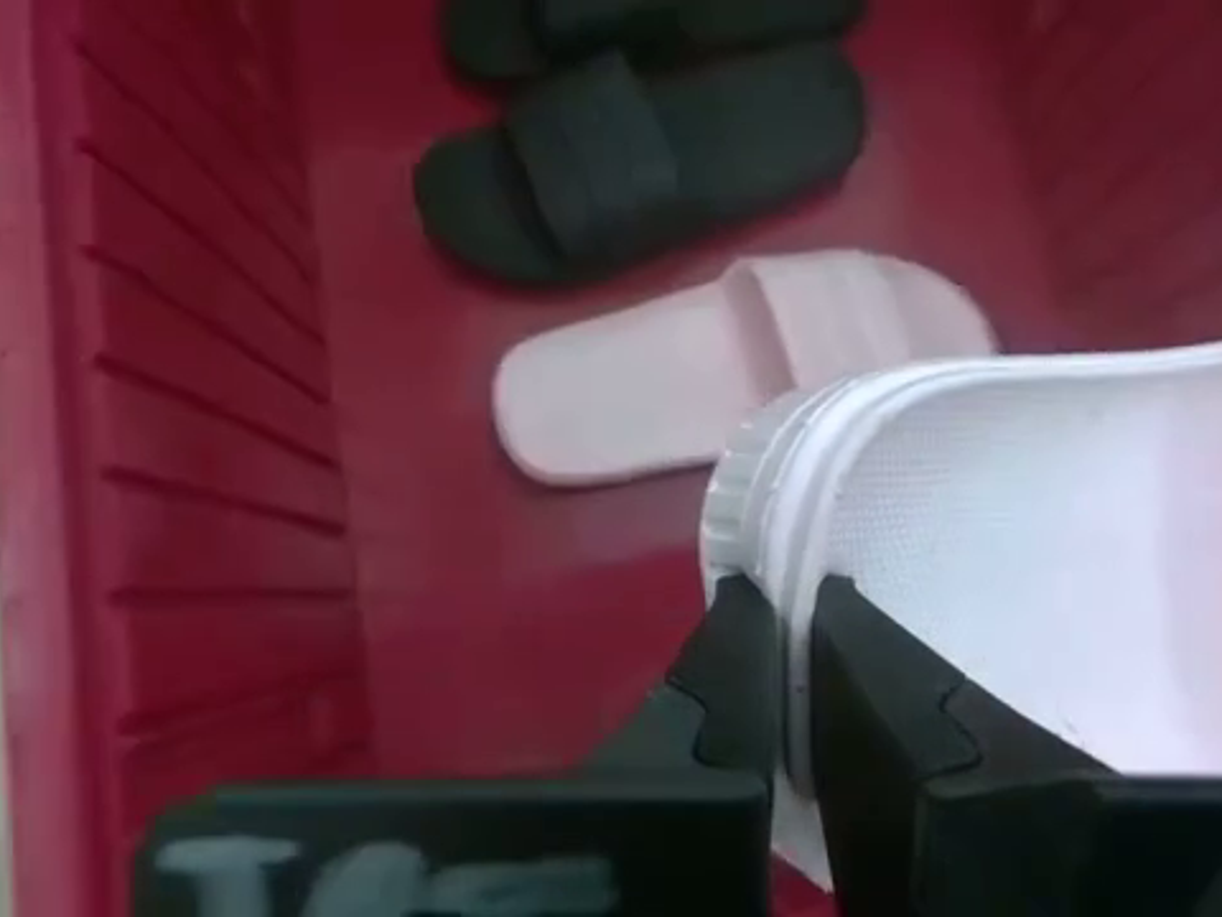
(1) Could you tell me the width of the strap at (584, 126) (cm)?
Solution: About 6.5 centimeters.
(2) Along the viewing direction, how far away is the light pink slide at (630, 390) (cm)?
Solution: About 40.2 centimeters.
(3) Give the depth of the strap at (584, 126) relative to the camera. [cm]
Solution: About 39.3 centimeters.
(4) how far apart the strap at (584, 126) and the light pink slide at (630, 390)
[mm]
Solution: About 127 millimeters.
